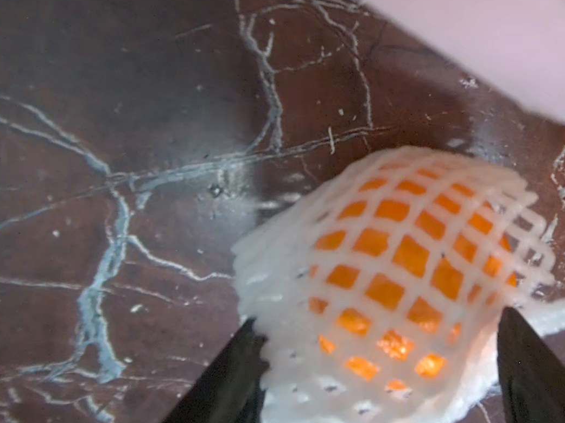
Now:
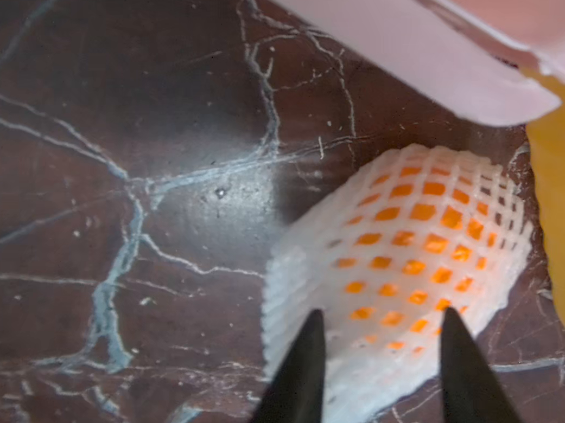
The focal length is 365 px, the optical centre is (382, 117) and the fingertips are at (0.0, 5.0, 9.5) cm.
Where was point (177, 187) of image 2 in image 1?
[166, 183]
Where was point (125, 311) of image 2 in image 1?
[115, 318]
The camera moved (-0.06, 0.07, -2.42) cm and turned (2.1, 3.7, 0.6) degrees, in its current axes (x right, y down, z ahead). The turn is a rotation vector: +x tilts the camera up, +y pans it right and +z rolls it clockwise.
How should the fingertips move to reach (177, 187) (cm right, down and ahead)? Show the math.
Same point in image 1: (166, 183)
Lens distortion: small
Corrected for the turn = (166, 183) rotated by (-2.1, -3.7, -0.6) degrees = (132, 203)
Disparity in x = 132 − 177 = -45 px
Pixels from centre = 132 − 382 = -250 px
Depth = (focal length × move right − pixels from centre × move ahead) ÷ disparity = (365 × (-0.06) − (-250) × (-2.42)) ÷ (-45) = (-21.9 − 605) ÷ (-45) = -626.9 ÷ (-45) = 13.9 cm
Right of the camera ≈ -7.8 cm
Down from the camera ≈ 2.5 cm
From the fingertips = (right, down, depth) − fingertips = (-7.8, 2.5, 13.9) − (0.0, 5.0, 9.5) = (-7.8, -2.5, 4.4) cm
Between the fingers? no
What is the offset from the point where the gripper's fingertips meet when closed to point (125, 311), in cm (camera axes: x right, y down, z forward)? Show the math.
Same point in image 1: (115, 318)
Lens distortion: small
Corrected for the turn = (115, 318) rotated by (-2.1, -3.7, -0.6) degrees = (73, 350)
Disparity in x = 73 − 125 = -52 px
Pixels from centre = 73 − 382 = -309 px
Depth = (focal length × move right − pixels from centre × move ahead) ÷ disparity = (365 × (-0.06) − (-309) × (-2.42)) ÷ (-52) = (-21.9 − 747.78) ÷ (-52) = -769.68 ÷ (-52) = 14.8 cm
Right of the camera ≈ -10.4 cm
Down from the camera ≈ 7.4 cm
From the fingertips = (right, down, depth) − fingertips = (-10.4, 7.4, 14.8) − (0.0, 5.0, 9.5) = (-10.4, 2.4, 5.3) cm
Between the fingers? no
